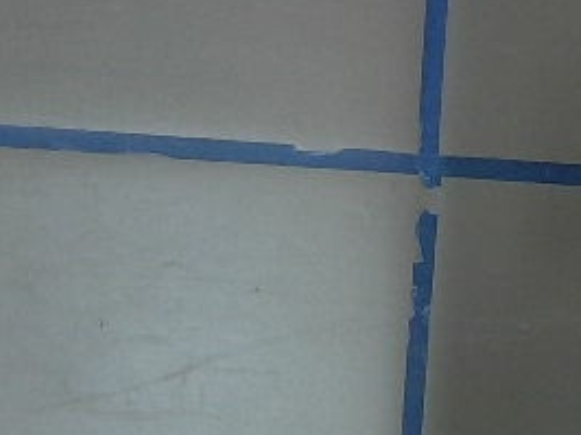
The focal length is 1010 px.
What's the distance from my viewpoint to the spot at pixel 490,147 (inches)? 18.6in
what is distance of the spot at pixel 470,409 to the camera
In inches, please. 19.0in
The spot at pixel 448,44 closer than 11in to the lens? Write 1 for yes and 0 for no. 0
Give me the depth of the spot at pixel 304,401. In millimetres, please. 491mm
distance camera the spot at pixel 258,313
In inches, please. 19.3in
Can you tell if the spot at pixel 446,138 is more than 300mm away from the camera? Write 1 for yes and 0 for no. 1
